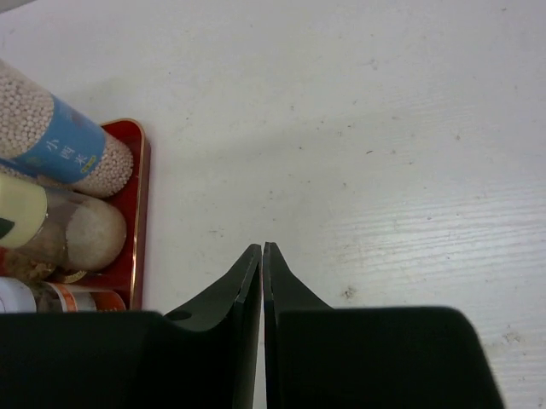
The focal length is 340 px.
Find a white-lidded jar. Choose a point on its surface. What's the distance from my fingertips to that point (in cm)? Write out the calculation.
Where the fingertips would meet: at (263, 251), depth ≈ 14.9 cm
White-lidded jar: at (71, 230), depth ≈ 24.9 cm
Forward = object depth - fingertip depth = 24.9 - 14.9 = 10.0 cm
Right of the fingertips ≈ -14.7 cm
Down from the fingertips ≈ -0.2 cm
Distance = √(forward² + right² + down²) = √(10.0² + (-14.7)² + (-0.2)²) = 17.8 cm
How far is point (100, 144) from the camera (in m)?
0.277
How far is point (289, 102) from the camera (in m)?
0.293
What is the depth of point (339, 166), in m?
0.262
